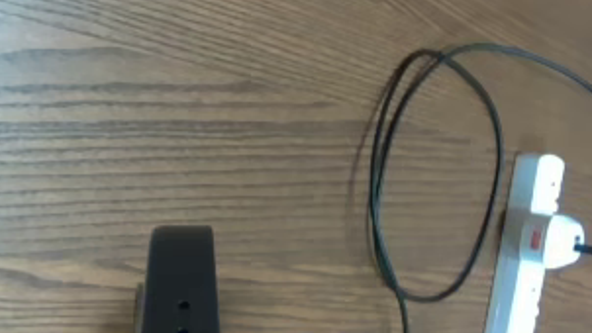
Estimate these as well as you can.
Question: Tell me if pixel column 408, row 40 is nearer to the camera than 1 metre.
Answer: Yes.

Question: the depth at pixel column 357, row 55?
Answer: 0.48 metres from the camera.

